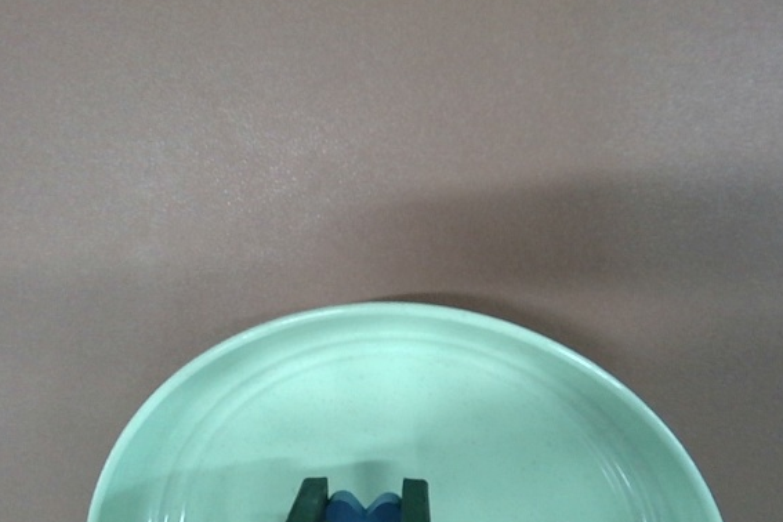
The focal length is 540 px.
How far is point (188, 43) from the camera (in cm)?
15.8
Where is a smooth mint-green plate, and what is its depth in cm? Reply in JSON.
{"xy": [540, 456], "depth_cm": 17.2}
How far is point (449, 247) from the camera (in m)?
0.164
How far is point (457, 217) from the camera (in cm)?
16.2
